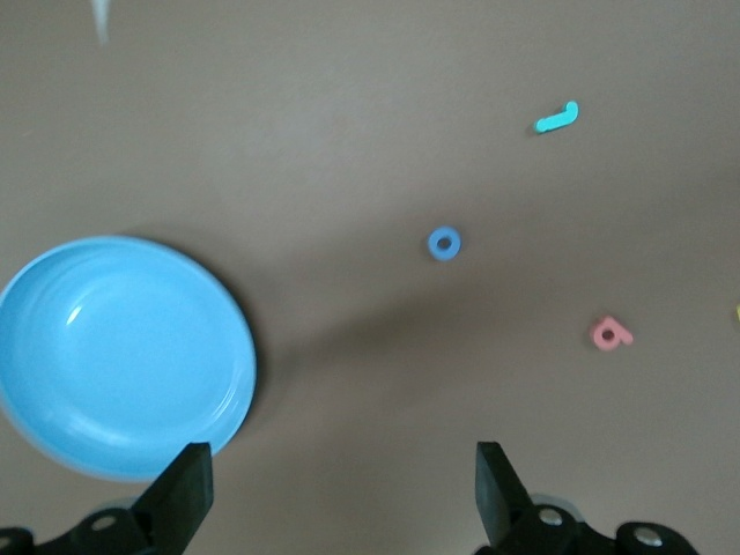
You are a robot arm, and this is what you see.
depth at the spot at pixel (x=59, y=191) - 33.3 cm
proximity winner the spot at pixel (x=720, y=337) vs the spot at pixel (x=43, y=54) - the spot at pixel (x=43, y=54)
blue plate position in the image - (x=121, y=347)
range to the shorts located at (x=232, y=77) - can't see any shorts
